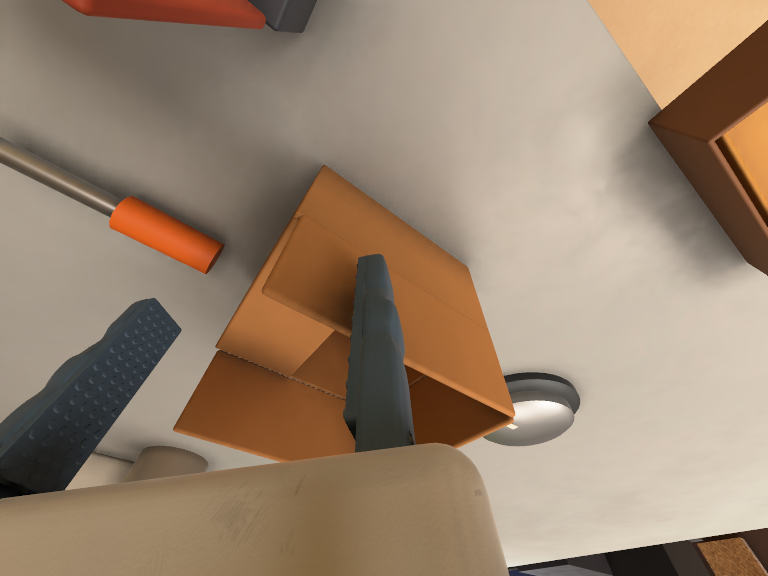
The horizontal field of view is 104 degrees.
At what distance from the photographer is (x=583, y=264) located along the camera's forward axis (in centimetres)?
26.7

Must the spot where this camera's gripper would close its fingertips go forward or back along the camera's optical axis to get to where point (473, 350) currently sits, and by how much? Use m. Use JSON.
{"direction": "forward", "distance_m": 0.040}

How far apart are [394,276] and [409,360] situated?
5.5 centimetres

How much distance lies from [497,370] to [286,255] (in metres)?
0.14

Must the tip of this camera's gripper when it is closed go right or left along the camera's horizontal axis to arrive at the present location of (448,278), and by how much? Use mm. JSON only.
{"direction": "right", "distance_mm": 58}

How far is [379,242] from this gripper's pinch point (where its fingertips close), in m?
0.06

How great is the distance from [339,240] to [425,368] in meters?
0.08

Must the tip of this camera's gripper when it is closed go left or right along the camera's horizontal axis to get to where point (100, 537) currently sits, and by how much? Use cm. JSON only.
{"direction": "left", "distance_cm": 3.7}

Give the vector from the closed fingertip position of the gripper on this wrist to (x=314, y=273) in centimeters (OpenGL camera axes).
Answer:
(-2.1, 0.1, 0.5)

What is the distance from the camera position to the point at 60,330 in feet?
1.13

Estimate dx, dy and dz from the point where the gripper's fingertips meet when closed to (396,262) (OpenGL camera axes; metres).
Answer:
(0.018, 0.011, -0.054)

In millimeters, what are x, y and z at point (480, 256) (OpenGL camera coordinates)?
(85, 28, -265)

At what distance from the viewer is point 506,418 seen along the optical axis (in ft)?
0.55

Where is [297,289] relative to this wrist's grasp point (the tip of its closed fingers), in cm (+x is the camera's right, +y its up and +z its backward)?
(-2.5, -0.5, 1.8)

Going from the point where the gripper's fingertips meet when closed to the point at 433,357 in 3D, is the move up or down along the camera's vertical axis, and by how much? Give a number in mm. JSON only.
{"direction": "down", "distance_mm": 39}

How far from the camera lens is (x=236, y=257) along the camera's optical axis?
0.27 metres

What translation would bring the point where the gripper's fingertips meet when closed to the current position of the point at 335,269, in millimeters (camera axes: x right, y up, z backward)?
(-13, 4, -6)

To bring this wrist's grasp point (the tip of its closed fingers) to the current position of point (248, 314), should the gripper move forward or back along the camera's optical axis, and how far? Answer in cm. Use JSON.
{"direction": "forward", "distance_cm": 6.6}

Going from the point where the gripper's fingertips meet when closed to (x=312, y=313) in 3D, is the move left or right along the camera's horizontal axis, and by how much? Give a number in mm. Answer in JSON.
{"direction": "left", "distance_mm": 18}

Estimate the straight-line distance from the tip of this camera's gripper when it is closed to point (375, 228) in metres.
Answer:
0.07
